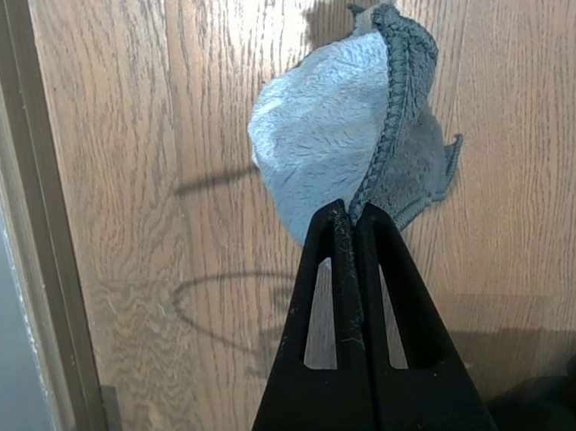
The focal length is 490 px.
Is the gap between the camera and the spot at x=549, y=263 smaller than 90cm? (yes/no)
yes
